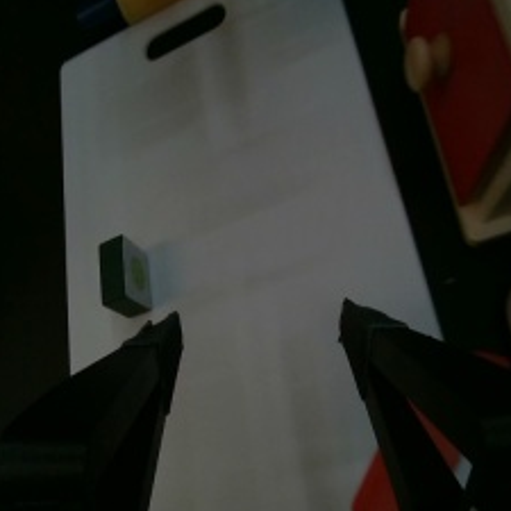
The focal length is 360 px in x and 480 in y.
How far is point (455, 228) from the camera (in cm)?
22.8
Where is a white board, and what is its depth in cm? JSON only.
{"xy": [250, 166], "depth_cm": 27.6}
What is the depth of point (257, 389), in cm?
23.9
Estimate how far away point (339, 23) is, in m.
0.28
